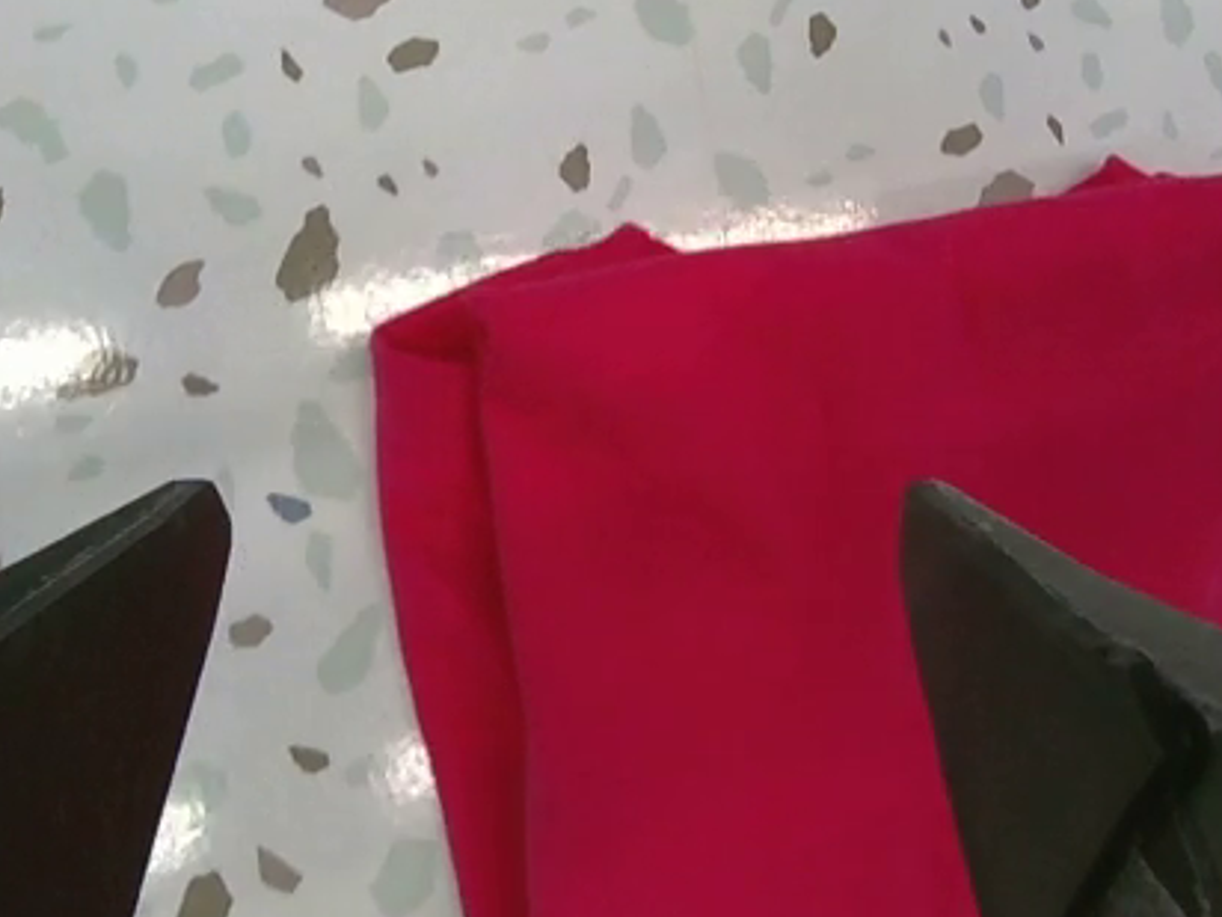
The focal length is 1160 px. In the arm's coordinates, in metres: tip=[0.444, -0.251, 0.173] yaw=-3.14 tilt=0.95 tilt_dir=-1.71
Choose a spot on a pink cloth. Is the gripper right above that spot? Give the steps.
Pink cloth: pixel (651, 452)
Where the gripper would land: (468, 463)
Gap right in the image ~ 0.043 m
Gap up in the image ~ 0.003 m
Image right, in the arm's axes = (cos(yaw), sin(yaw)) = (cos(-3.14), sin(-3.14)) = (-1.000, -0.002)
Image up, in the arm's axes = (-sin(yaw), cos(yaw)) = (0.002, -1.000)
Move = gap right * image right + gap up * image up = 0.043 * (-1.000, -0.002) + 0.003 * (0.002, -1.000) = (-0.043, -0.003) m
Target = tip + move = (0.444, -0.251) + (-0.043, -0.003) = (0.401, -0.254) m
Length of the move = sqrt((-0.043)**2 + (-0.003)**2) = 0.043 m
Lined up (within 0.02 m)? 0.043 >= 0.02, so no
